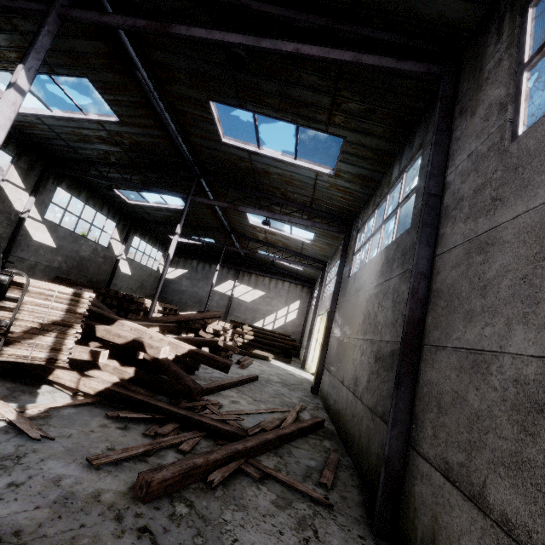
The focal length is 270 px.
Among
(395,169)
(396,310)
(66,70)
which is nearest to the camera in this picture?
(396,310)

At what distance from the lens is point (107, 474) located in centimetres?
336

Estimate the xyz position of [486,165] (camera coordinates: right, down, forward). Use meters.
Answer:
(2.65, -1.32, 3.38)

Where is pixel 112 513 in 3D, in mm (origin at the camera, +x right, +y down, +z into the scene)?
(-1642, 2483, 2803)

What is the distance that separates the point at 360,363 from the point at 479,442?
4.14 m

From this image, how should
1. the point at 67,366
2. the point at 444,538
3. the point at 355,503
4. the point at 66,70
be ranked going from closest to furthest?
the point at 444,538
the point at 355,503
the point at 67,366
the point at 66,70

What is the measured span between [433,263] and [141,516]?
484 centimetres

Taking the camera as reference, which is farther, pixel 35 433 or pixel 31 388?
pixel 31 388

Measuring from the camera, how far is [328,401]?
9.10 meters

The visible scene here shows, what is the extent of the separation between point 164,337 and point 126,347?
0.85m

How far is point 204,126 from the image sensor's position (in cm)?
992

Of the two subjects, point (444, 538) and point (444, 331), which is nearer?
point (444, 538)

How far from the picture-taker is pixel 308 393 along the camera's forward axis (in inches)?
443

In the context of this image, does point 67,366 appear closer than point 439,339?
No

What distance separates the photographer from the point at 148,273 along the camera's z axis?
86.8 ft

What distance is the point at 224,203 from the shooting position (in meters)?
13.2

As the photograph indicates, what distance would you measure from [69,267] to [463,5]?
20796mm

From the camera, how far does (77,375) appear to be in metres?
5.38

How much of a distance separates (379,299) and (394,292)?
0.88 meters

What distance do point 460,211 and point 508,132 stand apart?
0.99 metres

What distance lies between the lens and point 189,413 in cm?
520

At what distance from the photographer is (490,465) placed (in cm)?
232

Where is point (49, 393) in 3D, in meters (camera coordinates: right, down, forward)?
(-4.22, 2.30, 5.17)
